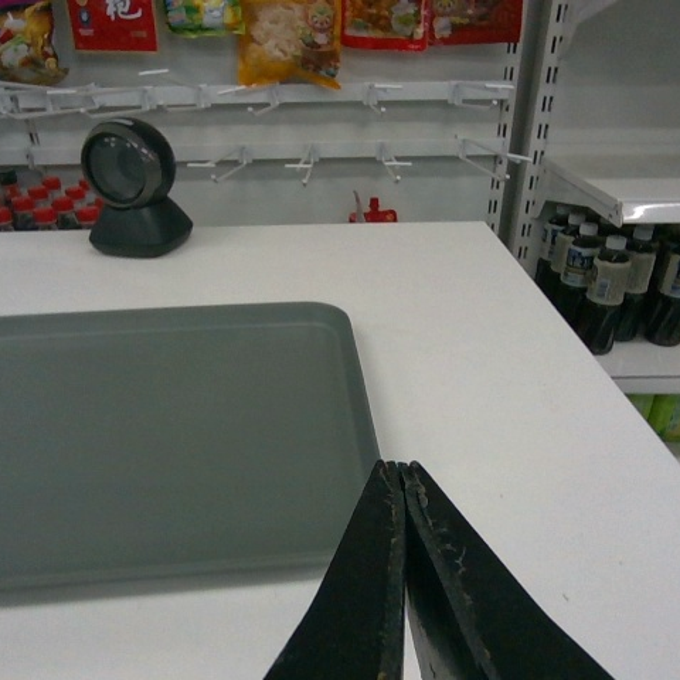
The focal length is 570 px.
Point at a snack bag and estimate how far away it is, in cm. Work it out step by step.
Position in the image: (291, 41)
Edges: (240, 41), (339, 44)
Span in pixels = √((339 - 240)² + (44 - 41)²) = 99 px
Physical span ≈ 17.2 cm
Depth = focal length · physical span / span in pixels = 570 · 17.2 / 99 = 99.0 cm
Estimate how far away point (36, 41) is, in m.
0.933
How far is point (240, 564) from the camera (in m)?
0.264
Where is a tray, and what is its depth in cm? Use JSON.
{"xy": [240, 410], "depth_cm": 37.1}
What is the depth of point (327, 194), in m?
1.159
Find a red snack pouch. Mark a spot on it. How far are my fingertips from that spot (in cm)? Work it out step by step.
Where the fingertips would meet: pixel (391, 478), depth ≈ 10.1 cm
Red snack pouch: pixel (454, 24), depth ≈ 98.4 cm
Ahead = object depth - fingertip depth = 98.4 - 10.1 = 88.3 cm
Right of the fingertips ≈ 18.8 cm
Down from the fingertips ≈ -58.8 cm
Straight-line distance = √(ahead² + right² + down²) = √(88.3² + 18.8² + (-58.8)²) = 107.7 cm
